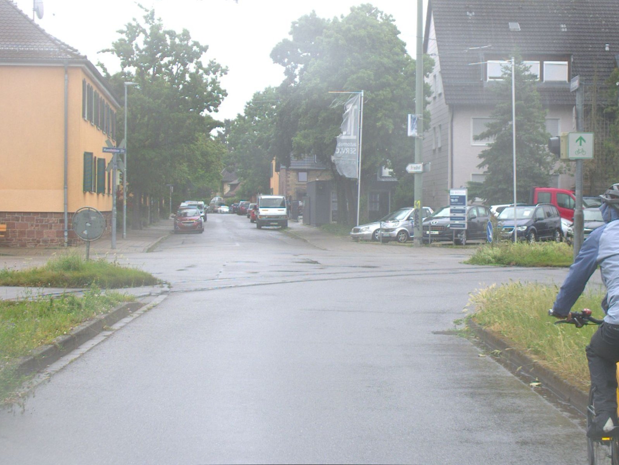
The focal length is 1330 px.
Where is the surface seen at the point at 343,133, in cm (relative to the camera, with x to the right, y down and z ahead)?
(167, -486, 6553)

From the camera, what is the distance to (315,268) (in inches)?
1255

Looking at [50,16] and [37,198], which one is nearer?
[37,198]

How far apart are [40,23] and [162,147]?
2546cm

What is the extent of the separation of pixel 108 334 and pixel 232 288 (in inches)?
354

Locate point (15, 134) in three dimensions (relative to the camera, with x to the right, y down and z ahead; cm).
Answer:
(-1064, -353, 4790)

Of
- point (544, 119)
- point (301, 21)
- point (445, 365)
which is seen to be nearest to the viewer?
point (445, 365)

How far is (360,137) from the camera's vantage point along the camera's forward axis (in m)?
62.8

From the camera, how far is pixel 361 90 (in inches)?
2529

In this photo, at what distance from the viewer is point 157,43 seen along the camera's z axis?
74.4 meters

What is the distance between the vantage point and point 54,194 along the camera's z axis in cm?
4807

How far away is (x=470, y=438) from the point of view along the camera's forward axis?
9106 millimetres

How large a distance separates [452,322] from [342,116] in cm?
4761

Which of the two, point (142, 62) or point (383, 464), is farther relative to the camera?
point (142, 62)

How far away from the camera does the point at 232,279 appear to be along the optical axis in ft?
88.1

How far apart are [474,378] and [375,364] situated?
117cm

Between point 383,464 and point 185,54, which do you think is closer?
point 383,464

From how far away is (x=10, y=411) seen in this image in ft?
32.2

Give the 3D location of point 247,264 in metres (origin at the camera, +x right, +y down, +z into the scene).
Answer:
(-1.57, 0.81, 33.48)

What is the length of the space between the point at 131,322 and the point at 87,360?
3.97 m

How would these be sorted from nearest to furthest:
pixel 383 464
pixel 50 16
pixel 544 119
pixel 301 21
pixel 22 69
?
1. pixel 383 464
2. pixel 22 69
3. pixel 50 16
4. pixel 544 119
5. pixel 301 21

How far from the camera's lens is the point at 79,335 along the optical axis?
1382 centimetres

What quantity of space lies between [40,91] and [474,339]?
1346 inches
